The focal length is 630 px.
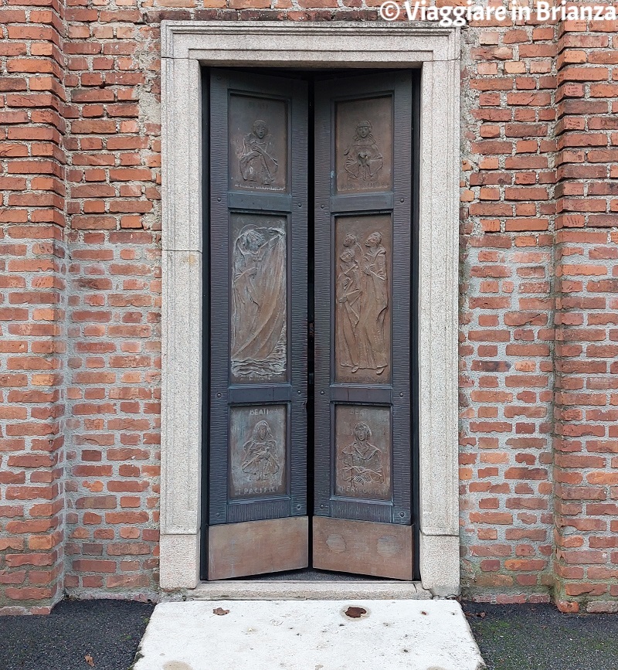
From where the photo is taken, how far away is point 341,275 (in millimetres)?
3666

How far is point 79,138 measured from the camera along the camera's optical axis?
3453 millimetres

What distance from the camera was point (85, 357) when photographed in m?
3.46

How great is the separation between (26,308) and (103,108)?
1.17m

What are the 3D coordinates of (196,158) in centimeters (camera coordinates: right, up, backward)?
(-61, 96, -343)

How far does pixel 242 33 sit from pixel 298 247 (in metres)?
1.18

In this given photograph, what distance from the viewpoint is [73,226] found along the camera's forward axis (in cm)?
346

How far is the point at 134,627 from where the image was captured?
3.19 m

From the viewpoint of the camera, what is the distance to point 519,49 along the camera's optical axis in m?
3.41

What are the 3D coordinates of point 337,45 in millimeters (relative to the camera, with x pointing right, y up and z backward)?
(152, 1557, -3383)

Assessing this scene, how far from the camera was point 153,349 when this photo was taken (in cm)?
346

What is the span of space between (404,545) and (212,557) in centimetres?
108

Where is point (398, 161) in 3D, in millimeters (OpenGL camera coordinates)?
(504, 973, -3523)

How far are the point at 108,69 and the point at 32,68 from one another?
0.38 metres

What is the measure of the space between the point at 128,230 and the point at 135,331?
21.8 inches

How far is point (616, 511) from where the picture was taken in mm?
3314

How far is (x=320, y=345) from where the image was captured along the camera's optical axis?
3.68 meters

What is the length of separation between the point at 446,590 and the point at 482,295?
1622mm
